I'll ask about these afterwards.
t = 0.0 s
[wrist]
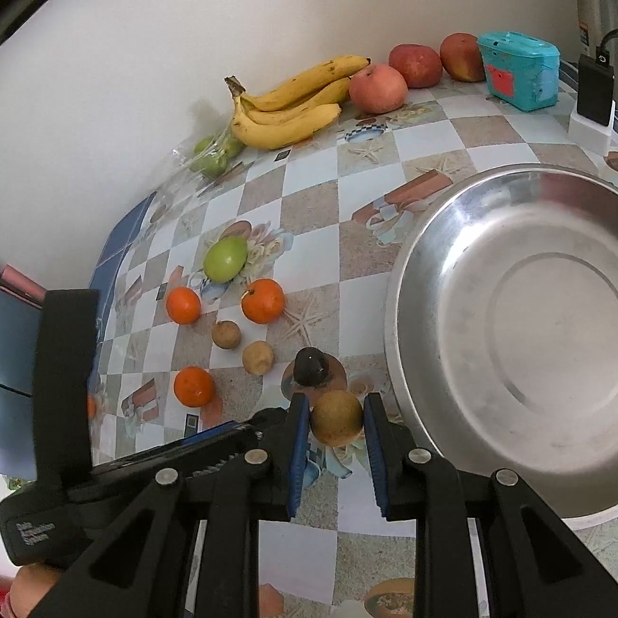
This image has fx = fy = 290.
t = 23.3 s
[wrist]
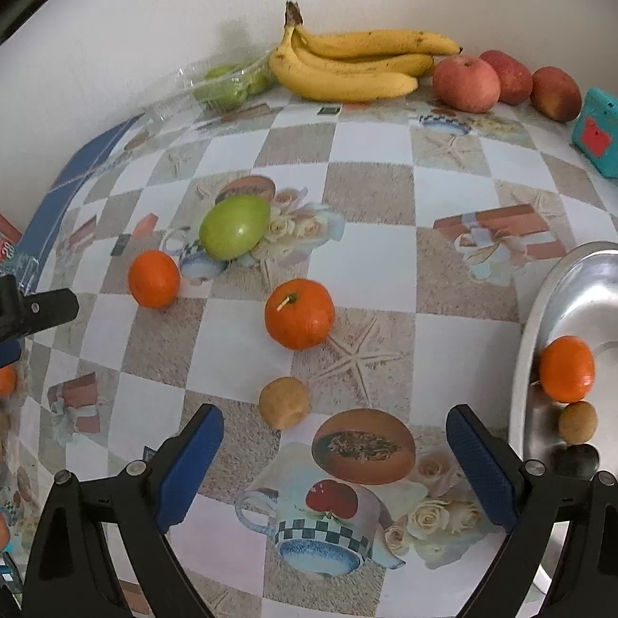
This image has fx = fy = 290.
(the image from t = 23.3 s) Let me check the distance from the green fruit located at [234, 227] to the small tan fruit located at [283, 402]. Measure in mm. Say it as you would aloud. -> One hundred seven millimetres
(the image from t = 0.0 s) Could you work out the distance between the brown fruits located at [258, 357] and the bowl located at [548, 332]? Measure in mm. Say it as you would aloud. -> Two hundred five millimetres
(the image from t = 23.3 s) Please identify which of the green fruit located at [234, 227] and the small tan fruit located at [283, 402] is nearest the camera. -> The small tan fruit
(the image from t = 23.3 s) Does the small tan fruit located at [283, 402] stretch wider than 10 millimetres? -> Yes
